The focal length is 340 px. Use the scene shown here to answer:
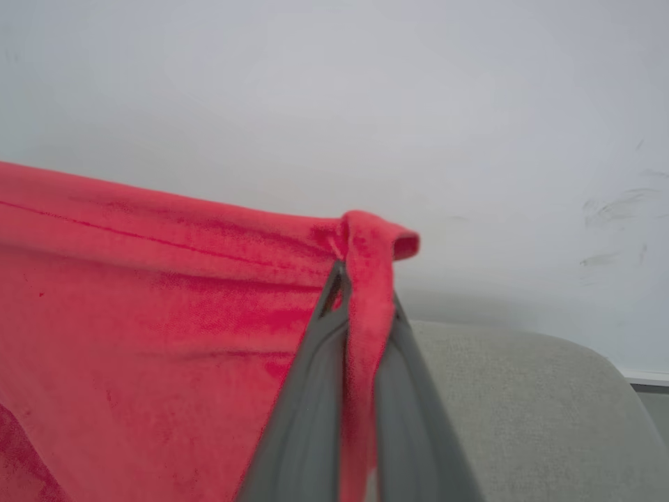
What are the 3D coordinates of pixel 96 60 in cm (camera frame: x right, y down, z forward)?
(-26.5, -21.2, 37.9)

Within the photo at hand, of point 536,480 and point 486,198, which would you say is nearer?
point 536,480

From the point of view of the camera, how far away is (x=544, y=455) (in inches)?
11.38

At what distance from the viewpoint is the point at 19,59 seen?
1.276ft

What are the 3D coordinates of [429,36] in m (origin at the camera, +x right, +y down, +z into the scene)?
(0.092, -0.209, 0.319)

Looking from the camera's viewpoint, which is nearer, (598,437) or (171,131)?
(598,437)

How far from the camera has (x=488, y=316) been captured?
0.564m

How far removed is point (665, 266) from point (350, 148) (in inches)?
19.00

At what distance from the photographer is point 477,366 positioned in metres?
0.357

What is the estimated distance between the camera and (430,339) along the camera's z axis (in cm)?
39.1

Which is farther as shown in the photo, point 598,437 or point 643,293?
point 643,293

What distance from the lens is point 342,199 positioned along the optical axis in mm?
453

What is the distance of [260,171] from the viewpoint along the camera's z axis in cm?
44.4

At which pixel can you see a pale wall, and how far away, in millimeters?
(398, 91), 355 millimeters

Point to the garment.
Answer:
[120,293]

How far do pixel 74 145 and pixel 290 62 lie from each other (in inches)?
12.64

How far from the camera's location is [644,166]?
36.2 centimetres

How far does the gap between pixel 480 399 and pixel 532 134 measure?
0.290 meters
